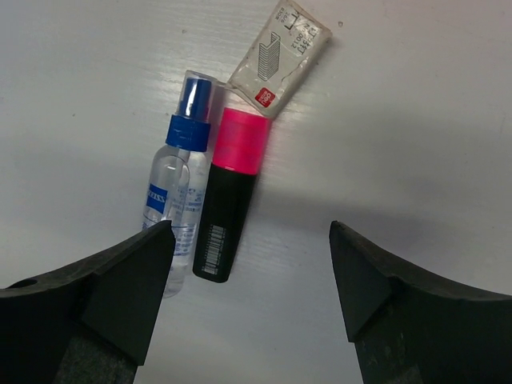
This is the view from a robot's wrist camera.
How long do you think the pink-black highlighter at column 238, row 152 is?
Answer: 10.3cm.
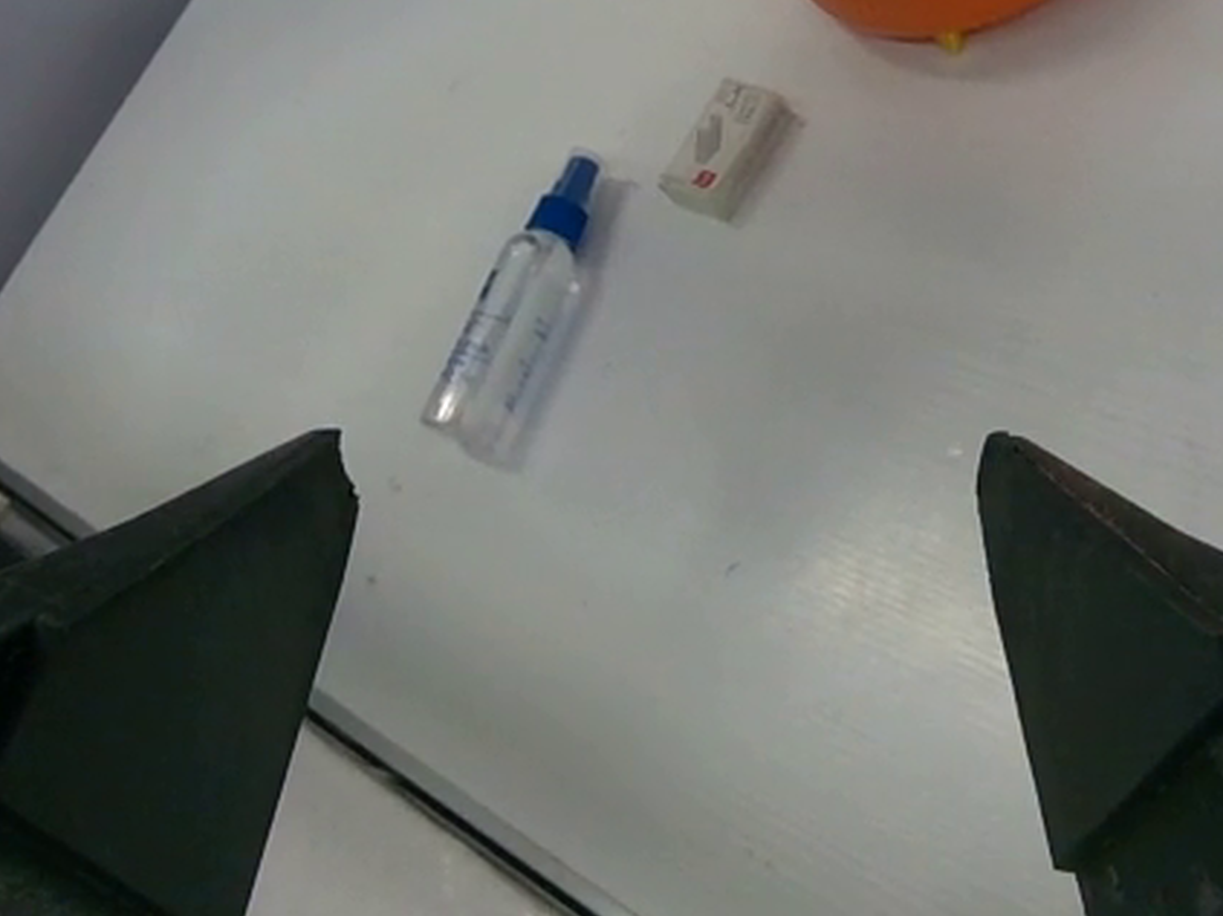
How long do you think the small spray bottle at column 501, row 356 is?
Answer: 12.9cm.
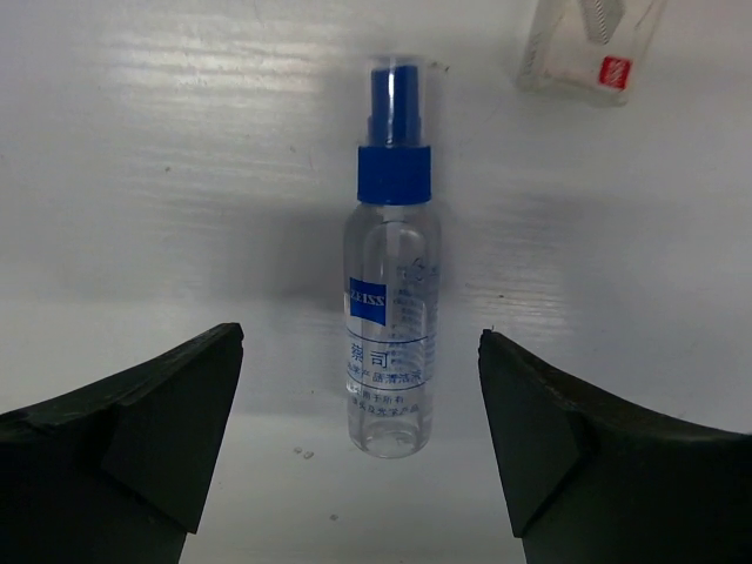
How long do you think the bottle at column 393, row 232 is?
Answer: 13.7cm.
